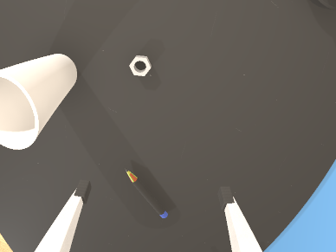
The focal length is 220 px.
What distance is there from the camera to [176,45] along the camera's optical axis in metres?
0.21

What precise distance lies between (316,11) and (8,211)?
2.106ft

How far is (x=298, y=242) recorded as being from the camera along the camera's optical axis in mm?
409

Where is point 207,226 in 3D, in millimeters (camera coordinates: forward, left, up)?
(363, -75, -183)

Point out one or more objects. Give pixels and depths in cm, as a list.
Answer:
- cup (13, 106): 16.9 cm
- nut (136, 69): 21.9 cm

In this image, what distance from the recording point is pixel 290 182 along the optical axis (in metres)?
0.31

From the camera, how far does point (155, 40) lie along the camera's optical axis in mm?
209

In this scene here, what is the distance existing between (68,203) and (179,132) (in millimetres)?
172

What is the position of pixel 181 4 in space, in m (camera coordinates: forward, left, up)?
(0.191, -0.015, 0.121)

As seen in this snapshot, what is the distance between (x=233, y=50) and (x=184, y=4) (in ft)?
0.23

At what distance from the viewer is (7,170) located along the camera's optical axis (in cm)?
29.8

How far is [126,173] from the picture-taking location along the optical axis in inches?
11.64

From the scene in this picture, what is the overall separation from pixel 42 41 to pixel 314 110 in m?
0.35

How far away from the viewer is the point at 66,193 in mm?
320

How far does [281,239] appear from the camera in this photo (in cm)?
47.4
